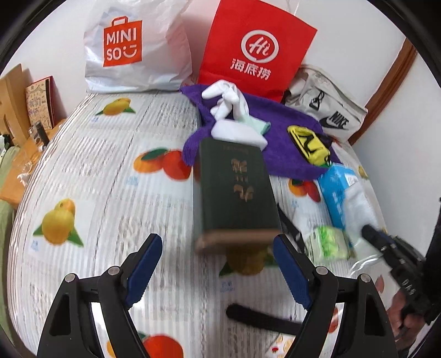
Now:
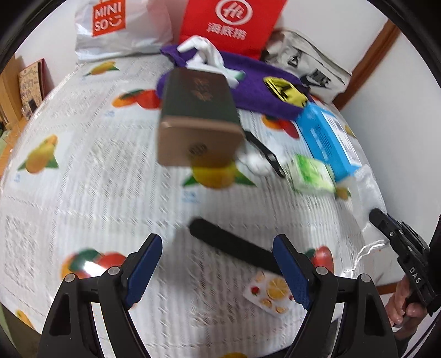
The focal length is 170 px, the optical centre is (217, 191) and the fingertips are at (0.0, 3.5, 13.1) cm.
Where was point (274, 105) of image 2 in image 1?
[302, 170]
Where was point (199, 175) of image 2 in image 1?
[233, 261]
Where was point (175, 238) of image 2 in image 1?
[215, 321]
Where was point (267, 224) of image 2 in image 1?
[288, 298]
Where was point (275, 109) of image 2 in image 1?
[302, 173]
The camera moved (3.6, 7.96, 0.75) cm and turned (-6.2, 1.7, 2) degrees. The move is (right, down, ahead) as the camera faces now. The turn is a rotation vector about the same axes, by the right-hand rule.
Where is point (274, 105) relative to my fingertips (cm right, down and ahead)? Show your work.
Match in image 1: (302, 170)
Lens distortion: too large to triangulate
Depth by eye ≈ 25.4 cm
Right of the camera ≈ 9.8 cm
Down from the camera ≈ -14.9 cm
Offset = (right, down, depth) - fingertips = (9.8, -14.9, 25.4) - (0.0, 3.5, 13.1) = (9.8, -18.4, 12.3) cm
Would closing now pinch that exact spot? no
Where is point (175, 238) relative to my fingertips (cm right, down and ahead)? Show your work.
Match in image 1: (215, 321)
Lens distortion: too large to triangulate
Depth by eye ≈ 14.9 cm
Right of the camera ≈ -3.9 cm
Down from the camera ≈ 4.4 cm
Offset = (right, down, depth) - fingertips = (-3.9, 4.4, 14.9) - (0.0, 3.5, 13.1) = (-3.9, 0.9, 1.8) cm
Would closing now pinch that exact spot? no
